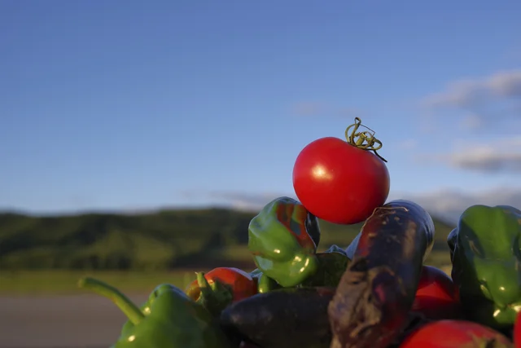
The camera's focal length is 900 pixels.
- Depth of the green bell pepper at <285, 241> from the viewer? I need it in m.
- 0.668m.
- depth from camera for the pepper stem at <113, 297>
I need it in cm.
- 63.5cm.
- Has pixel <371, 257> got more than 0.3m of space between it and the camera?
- Yep.
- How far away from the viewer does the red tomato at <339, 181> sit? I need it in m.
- 0.679m.
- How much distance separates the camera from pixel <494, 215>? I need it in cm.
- 68.0cm.
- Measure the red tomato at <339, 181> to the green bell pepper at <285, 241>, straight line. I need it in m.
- 0.062m.
